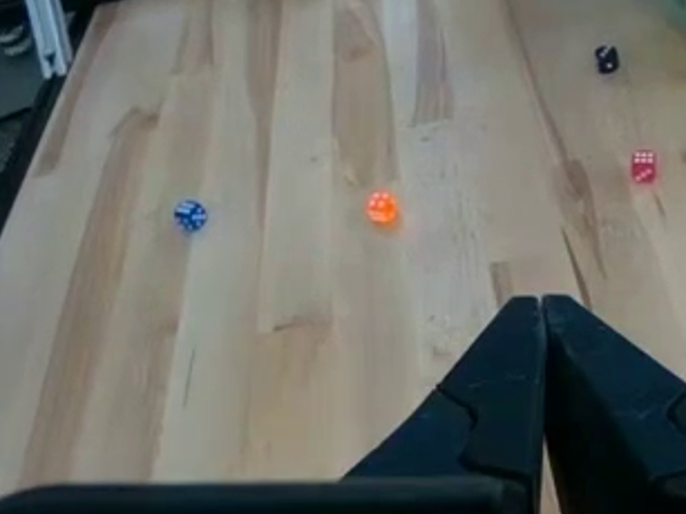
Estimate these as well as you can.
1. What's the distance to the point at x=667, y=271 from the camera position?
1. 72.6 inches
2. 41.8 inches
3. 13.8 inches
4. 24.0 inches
3. 13.8 inches
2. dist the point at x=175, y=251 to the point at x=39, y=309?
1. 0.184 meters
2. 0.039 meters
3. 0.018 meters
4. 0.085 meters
4. 0.085 meters
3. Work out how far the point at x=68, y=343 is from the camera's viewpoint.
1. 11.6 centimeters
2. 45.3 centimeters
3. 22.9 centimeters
2. 45.3 centimeters
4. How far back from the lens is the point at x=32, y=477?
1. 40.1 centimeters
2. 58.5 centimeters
1. 40.1 centimeters
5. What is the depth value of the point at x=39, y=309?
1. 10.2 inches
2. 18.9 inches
2. 18.9 inches
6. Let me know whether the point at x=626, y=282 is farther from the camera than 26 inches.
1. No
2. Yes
1. No
